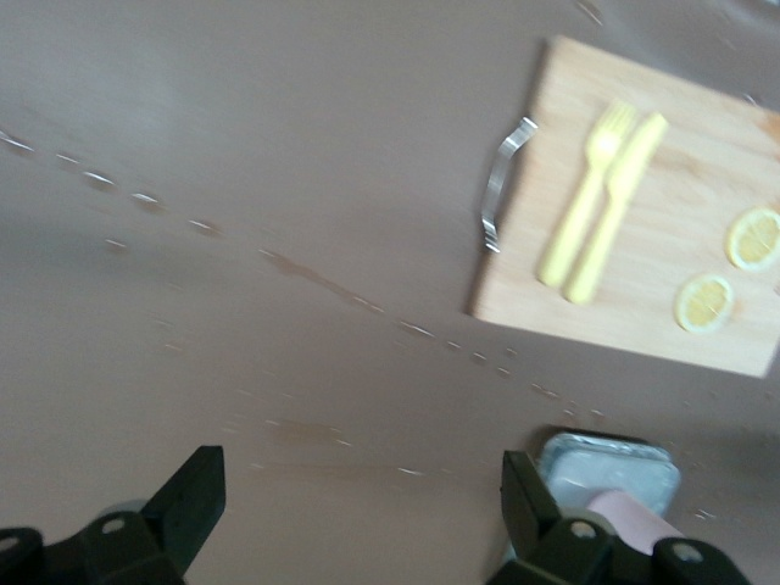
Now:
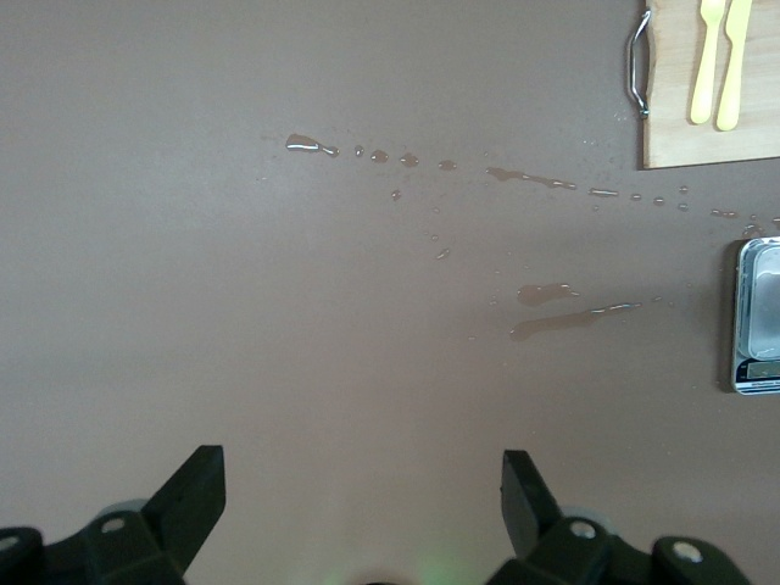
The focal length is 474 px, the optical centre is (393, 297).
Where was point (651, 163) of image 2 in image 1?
[479, 313]
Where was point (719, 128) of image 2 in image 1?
[567, 297]
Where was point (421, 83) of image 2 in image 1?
[192, 94]
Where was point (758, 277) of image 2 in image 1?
[555, 481]
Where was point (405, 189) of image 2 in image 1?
[131, 242]
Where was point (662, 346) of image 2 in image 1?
[433, 523]
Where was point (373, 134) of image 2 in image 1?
[95, 144]
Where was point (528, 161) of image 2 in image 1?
[325, 259]
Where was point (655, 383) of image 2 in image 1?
[413, 562]
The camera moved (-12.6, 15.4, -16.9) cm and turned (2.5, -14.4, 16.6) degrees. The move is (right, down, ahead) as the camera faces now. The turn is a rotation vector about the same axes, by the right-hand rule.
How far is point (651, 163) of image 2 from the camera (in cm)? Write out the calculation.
Match in image 1: (479, 313)
Lens distortion: small
Without the rotation = (479, 313) rotated by (-2.5, 14.4, -16.6) degrees = (614, 290)
Parallax in y = 290 − 163 = 127 px
Pixels from centre = 290 − 297 = -7 px
Depth = (focal length × move down − pixels from centre × move ahead) / parallax = (474 × 15.4 − (-7) × (-16.9)) / 127 = (7299.6 − 118.3) / 127 = 7181.3 / 127 = 56.5 cm
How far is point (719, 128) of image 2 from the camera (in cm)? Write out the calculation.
Match in image 1: (567, 297)
Lens distortion: small
Without the rotation = (567, 297) rotated by (-2.5, 14.4, -16.6) degrees = (712, 244)
Parallax in y = 244 − 128 = 116 px
Pixels from centre = 244 − 297 = -53 px
Depth = (focal length × move down − pixels from centre × move ahead) / parallax = (474 × 15.4 − (-53) × (-16.9)) / 116 = (7299.6 − 895.7) / 116 = 6403.9 / 116 = 55.2 cm
